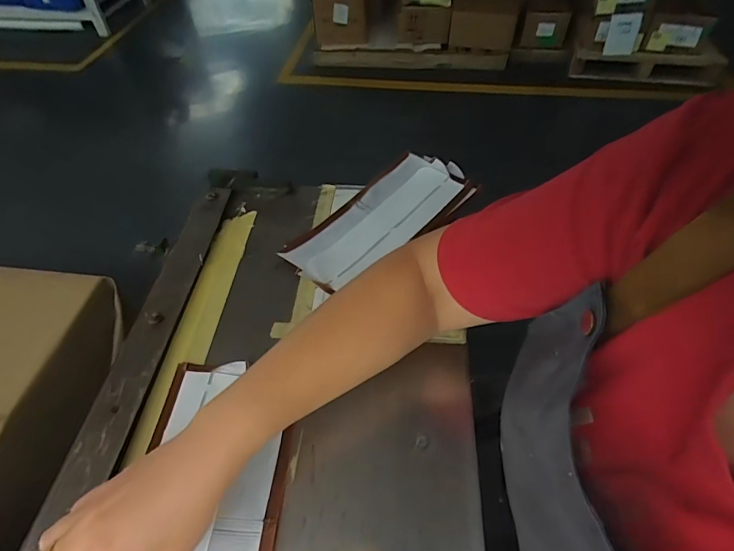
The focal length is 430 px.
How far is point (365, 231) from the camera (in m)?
0.489
